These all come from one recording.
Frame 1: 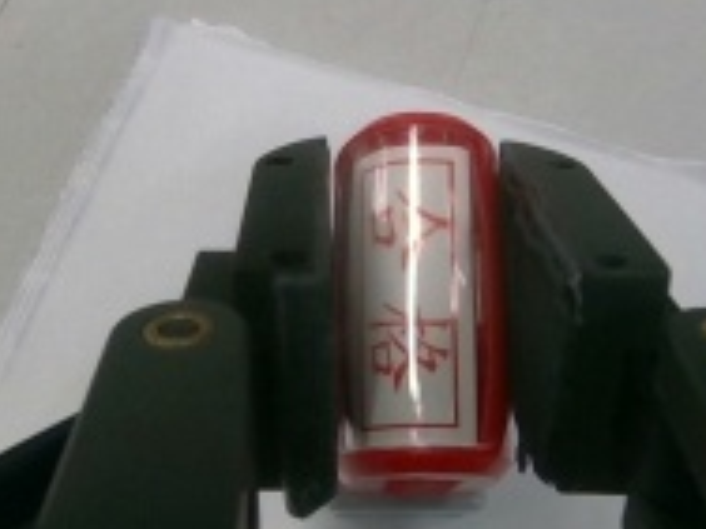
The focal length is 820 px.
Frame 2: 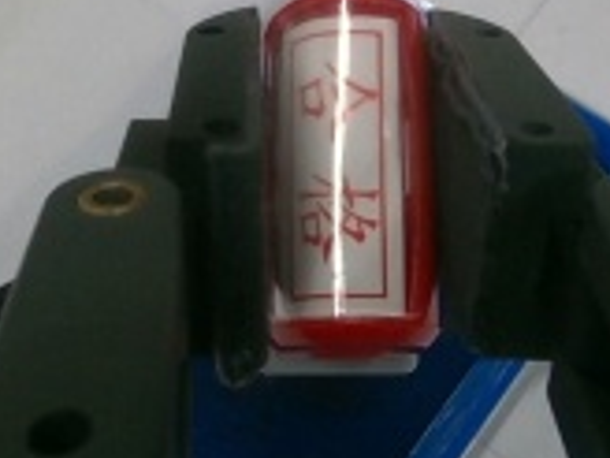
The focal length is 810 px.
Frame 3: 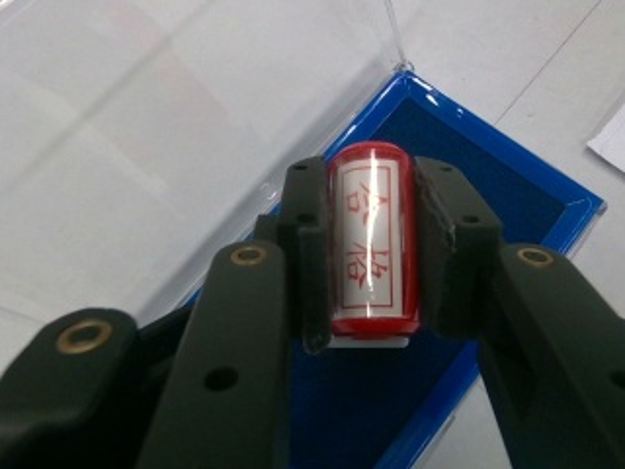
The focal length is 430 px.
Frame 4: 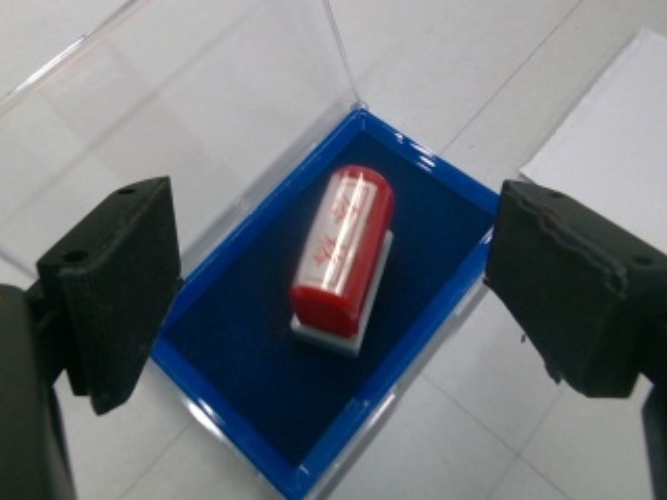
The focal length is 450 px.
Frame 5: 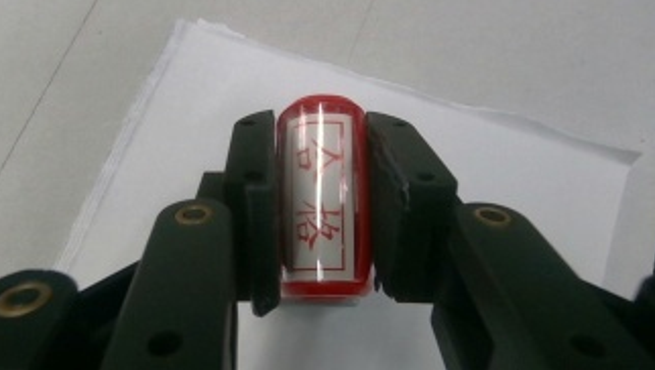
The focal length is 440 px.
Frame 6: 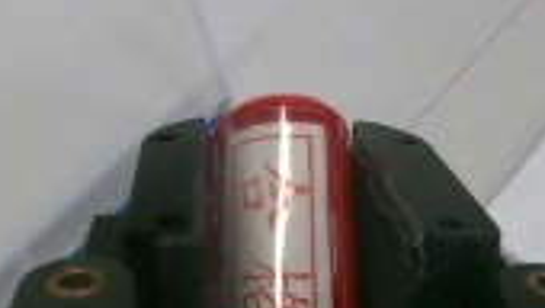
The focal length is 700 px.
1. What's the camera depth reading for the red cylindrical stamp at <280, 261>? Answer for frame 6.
10.1 cm.
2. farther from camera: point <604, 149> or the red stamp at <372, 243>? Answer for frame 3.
That would be point <604, 149>.
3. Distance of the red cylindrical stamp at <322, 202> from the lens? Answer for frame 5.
Somewhere near 10.2 cm.
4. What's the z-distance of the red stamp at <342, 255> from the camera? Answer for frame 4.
Close to 13.6 cm.
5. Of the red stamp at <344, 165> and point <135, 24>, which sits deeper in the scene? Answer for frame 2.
Point <135, 24>, I'd say.
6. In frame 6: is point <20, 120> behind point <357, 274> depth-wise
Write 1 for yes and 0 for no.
1
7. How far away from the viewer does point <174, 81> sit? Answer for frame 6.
The camera is 21.4 cm from point <174, 81>.
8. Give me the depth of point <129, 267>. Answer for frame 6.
8.5 cm, roughly.
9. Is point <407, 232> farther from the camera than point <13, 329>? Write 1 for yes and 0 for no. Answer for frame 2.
1
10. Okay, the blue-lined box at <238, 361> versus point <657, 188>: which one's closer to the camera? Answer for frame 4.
The closer one is the blue-lined box at <238, 361>.
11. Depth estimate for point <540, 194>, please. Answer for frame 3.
Estimated at 13.5 cm.
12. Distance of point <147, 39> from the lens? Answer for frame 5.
I'd say 14.7 cm.
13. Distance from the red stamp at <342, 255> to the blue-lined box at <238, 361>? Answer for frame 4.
About 5.7 cm, straight-line.
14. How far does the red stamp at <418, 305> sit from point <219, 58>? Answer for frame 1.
The distance is about 8.0 cm.
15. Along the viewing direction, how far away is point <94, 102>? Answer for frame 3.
Approximately 18.1 cm.
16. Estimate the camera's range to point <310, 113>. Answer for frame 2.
That's 10.4 cm.
